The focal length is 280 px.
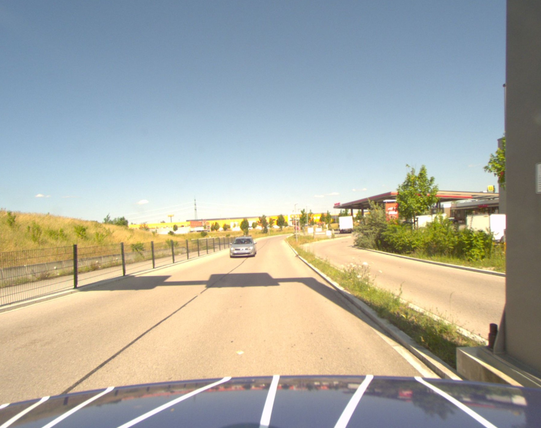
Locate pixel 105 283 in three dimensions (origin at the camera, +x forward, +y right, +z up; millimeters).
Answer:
(10738, -6479, -2723)

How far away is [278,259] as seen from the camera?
60.4 ft

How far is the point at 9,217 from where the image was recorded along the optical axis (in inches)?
849

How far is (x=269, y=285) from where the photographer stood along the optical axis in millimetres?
9046

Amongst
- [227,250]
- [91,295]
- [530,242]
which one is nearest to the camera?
[530,242]

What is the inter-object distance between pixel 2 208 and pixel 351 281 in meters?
33.0

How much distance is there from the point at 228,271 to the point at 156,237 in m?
28.4

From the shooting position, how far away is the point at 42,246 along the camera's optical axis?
19398mm

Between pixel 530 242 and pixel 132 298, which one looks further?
pixel 132 298

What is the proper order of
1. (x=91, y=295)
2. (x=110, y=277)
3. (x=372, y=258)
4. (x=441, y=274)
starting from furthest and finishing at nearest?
(x=372, y=258) > (x=110, y=277) > (x=441, y=274) > (x=91, y=295)

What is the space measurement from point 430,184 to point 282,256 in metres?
10.4

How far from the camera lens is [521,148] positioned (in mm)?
2057

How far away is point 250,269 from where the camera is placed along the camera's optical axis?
13427mm

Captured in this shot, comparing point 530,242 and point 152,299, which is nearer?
point 530,242

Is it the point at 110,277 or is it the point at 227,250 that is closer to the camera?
the point at 110,277

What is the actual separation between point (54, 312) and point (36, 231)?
1708 cm

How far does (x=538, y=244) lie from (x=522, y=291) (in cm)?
38

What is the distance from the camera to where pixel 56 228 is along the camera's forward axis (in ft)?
81.6

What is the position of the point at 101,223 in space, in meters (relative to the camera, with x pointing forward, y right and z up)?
(36.69, -22.21, -1.38)

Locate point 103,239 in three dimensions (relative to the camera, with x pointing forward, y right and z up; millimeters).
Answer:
(26829, -16080, -2553)

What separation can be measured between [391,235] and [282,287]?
35.3 feet

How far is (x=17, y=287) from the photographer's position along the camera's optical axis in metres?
11.2

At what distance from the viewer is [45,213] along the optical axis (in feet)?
114
